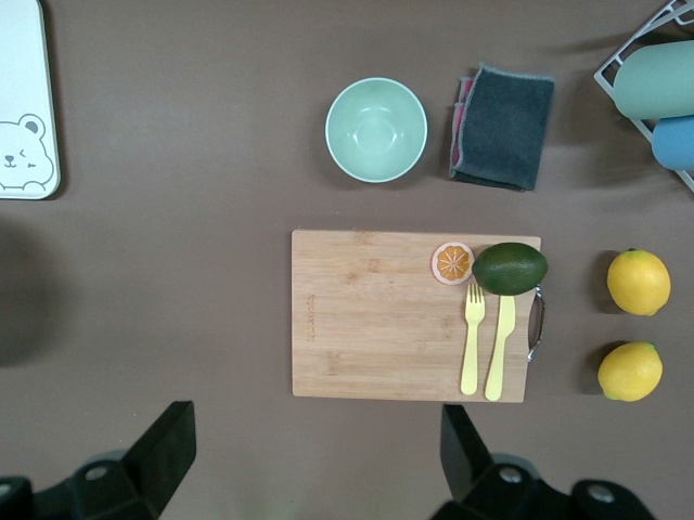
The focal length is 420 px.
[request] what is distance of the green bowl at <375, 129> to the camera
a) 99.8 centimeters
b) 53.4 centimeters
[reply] b
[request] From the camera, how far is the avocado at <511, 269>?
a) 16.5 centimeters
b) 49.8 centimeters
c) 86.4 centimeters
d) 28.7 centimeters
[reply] b
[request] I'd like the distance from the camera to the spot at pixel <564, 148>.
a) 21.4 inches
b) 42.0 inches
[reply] a
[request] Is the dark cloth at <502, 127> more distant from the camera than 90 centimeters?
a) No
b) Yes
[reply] a
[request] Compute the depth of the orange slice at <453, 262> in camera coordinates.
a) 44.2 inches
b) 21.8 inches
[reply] b
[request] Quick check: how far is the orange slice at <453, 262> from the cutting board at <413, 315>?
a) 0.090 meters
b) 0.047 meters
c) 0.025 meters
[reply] a
